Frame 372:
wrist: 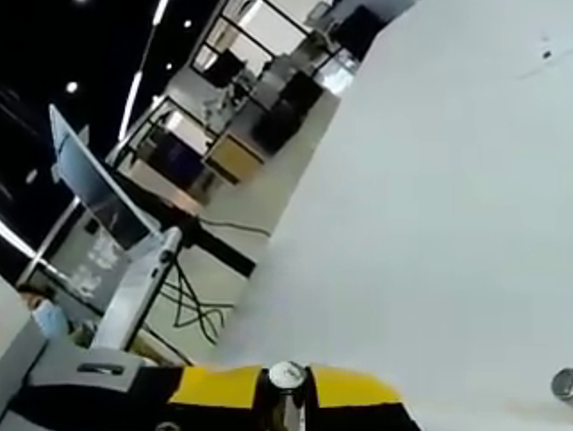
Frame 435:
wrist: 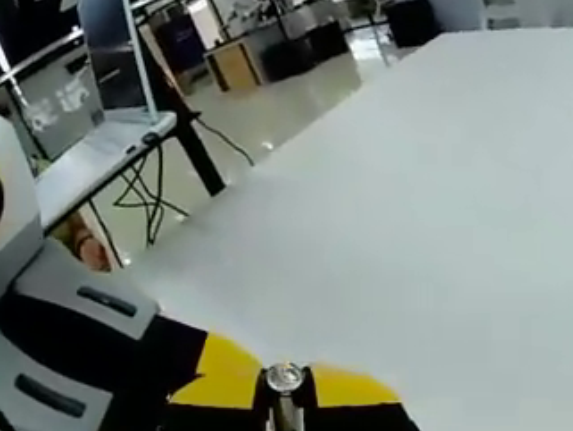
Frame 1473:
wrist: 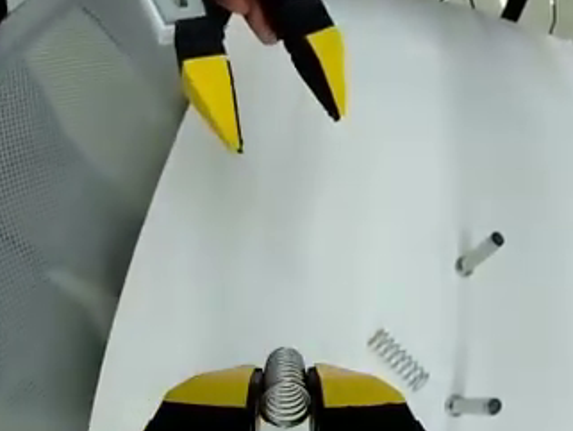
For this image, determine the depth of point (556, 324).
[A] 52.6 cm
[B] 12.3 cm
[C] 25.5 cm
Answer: C
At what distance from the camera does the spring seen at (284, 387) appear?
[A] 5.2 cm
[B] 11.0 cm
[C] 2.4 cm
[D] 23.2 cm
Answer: B
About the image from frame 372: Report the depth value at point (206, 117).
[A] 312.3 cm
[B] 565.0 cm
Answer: B
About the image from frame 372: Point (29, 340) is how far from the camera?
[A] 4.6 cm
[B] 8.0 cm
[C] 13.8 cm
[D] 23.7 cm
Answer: C
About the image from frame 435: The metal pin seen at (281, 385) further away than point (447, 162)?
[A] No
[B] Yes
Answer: A
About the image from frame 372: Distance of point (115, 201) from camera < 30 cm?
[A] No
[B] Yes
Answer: A
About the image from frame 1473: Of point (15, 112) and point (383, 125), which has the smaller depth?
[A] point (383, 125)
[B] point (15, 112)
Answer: B
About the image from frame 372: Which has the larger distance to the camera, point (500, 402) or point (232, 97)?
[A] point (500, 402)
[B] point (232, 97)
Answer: B
